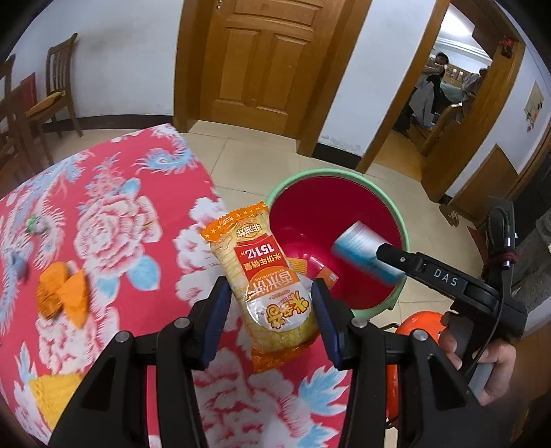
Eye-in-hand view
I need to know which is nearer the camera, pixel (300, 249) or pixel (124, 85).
Pixel (300, 249).
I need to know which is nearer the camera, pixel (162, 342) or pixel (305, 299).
Pixel (162, 342).
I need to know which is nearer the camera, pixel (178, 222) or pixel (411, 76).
Pixel (178, 222).
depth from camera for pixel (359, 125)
1167 millimeters.
